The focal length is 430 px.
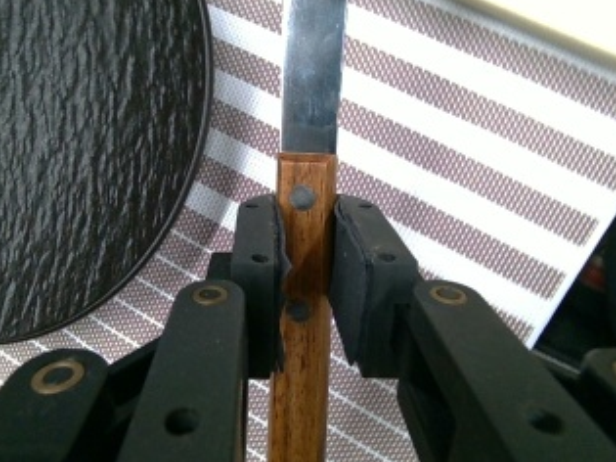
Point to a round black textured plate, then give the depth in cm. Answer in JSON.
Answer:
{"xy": [8, 163], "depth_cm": 17.2}

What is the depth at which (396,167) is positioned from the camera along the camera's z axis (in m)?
0.167

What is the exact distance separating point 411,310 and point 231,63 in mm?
135

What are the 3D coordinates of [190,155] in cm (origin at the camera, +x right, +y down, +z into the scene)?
(-4.3, -2.7, 15.1)

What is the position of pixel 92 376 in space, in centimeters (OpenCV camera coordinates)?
(-3.0, 2.1, 5.7)

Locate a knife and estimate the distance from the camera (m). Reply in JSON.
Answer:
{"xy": [300, 320], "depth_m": 0.096}

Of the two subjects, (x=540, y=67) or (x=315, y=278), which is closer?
(x=315, y=278)

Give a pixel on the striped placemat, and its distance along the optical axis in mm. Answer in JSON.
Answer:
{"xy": [468, 163], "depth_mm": 164}

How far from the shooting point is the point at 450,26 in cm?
16.4

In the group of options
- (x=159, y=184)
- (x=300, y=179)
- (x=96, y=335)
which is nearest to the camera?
(x=300, y=179)

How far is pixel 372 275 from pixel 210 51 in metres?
0.111

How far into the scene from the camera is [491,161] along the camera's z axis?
0.163 meters

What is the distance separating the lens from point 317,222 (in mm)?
96

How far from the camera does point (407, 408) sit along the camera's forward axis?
78 mm

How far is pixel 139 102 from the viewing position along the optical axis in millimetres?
163

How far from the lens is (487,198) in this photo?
0.538 ft

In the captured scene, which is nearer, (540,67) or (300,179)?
(300,179)

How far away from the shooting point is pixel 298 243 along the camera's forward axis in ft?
0.315

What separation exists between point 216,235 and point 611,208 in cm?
14.8

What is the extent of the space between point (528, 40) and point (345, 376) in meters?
0.144
